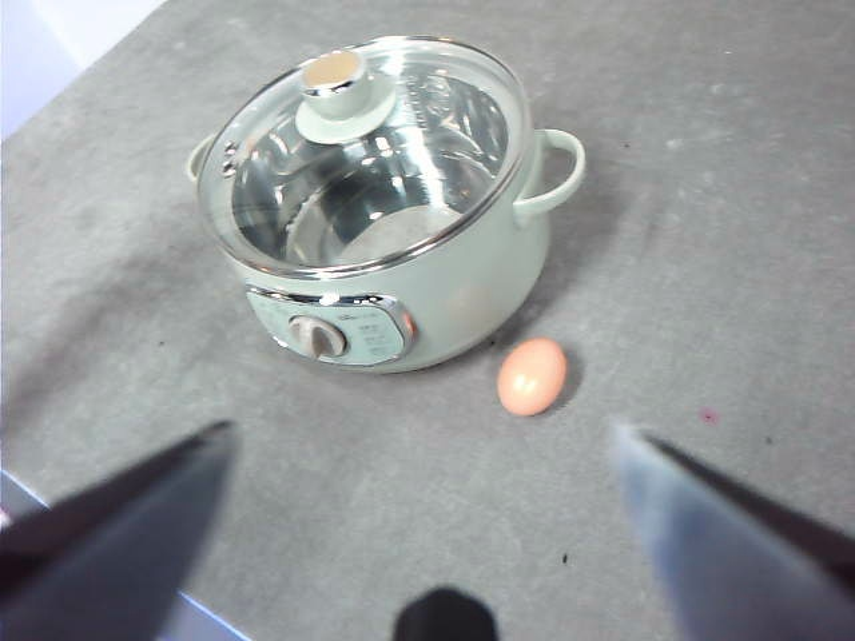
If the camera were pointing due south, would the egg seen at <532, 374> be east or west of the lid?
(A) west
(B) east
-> A
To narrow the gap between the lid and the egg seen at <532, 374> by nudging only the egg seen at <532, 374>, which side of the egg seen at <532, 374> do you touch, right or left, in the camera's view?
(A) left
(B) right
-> B
